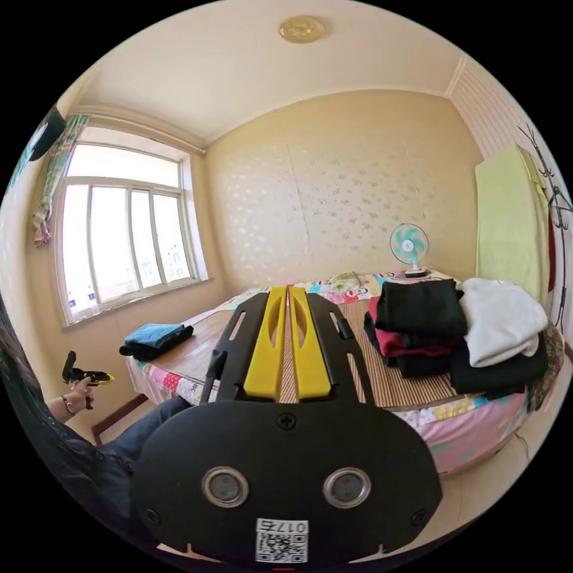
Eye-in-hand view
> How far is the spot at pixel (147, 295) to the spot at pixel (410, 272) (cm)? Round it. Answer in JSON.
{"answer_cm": 237}
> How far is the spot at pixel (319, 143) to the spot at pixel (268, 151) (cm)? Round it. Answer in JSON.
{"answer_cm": 61}
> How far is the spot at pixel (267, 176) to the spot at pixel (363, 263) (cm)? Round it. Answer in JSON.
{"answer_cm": 144}
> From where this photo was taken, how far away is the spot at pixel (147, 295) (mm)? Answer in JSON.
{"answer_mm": 1285}
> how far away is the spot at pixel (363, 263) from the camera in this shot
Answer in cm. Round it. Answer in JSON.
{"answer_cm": 154}
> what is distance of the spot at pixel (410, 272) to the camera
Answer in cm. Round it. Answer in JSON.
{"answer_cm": 116}
